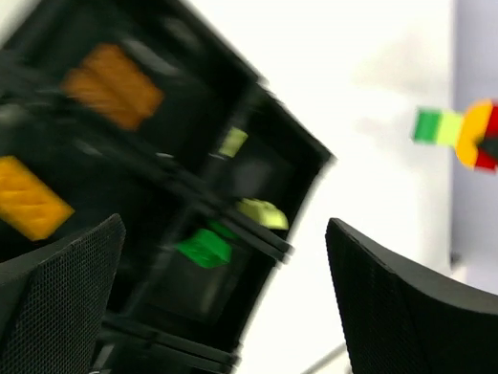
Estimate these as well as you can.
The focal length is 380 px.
In the photo, does the yellow brick at pixel (4,187) lie right or left of the green end brick at pixel (428,118)?
left
Which direction in the image, down or up, should the green end brick at pixel (428,118) be moved toward the yellow brick at pixel (4,187)?
down
